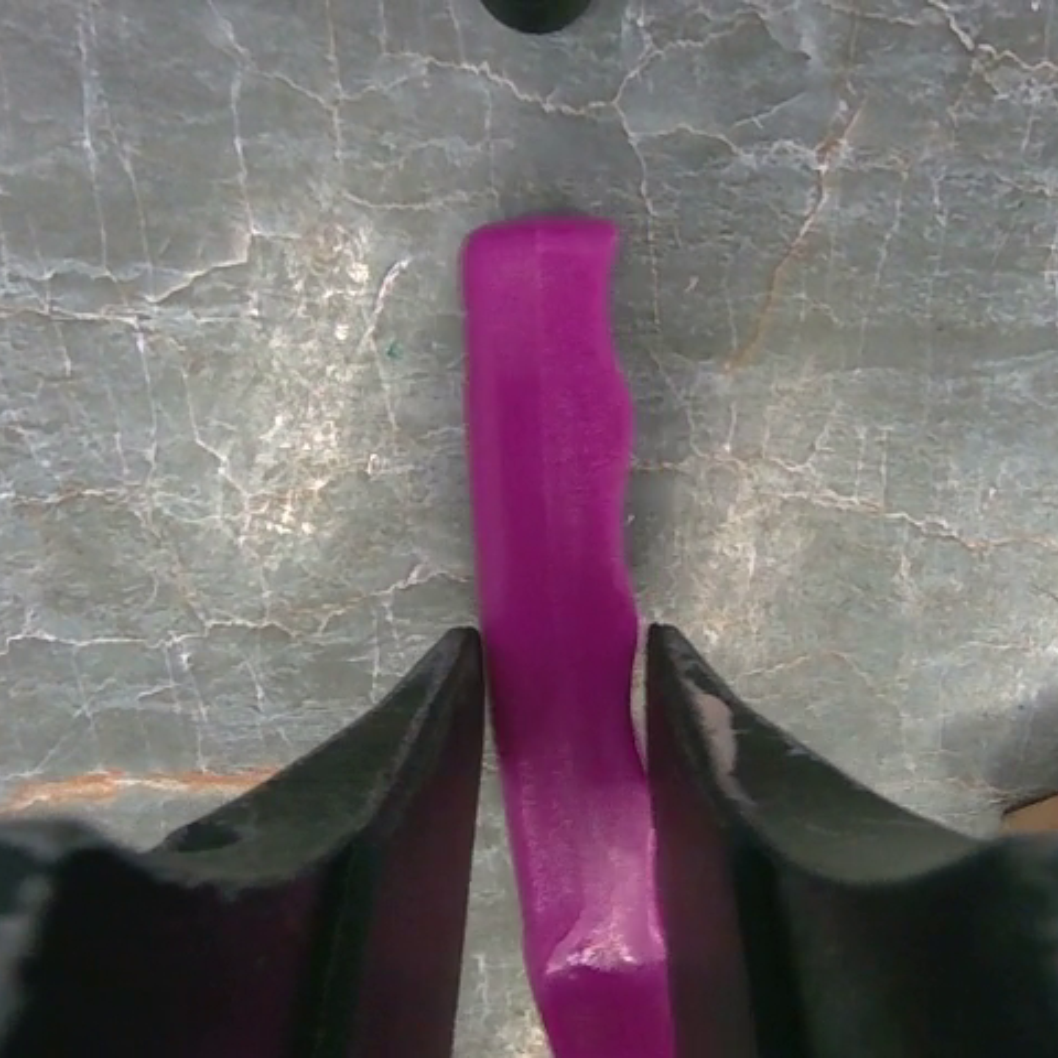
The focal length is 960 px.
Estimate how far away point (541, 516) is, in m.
0.13
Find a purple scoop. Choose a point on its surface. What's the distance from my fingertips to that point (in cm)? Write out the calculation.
Where the fingertips would meet: at (560, 651), depth ≈ 14.9 cm
Purple scoop: at (547, 395), depth ≈ 12.7 cm
Ahead = object depth − fingertip depth = 12.7 − 14.9 = -2.2 cm
Right of the fingertips ≈ -0.1 cm
Down from the fingertips ≈ -3.7 cm
Total distance = √(ahead² + right² + down²) = √((-2.2)² + (-0.1)² + (-3.7)²) = 4.3 cm
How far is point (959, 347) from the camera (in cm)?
15.2
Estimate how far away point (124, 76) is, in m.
0.14
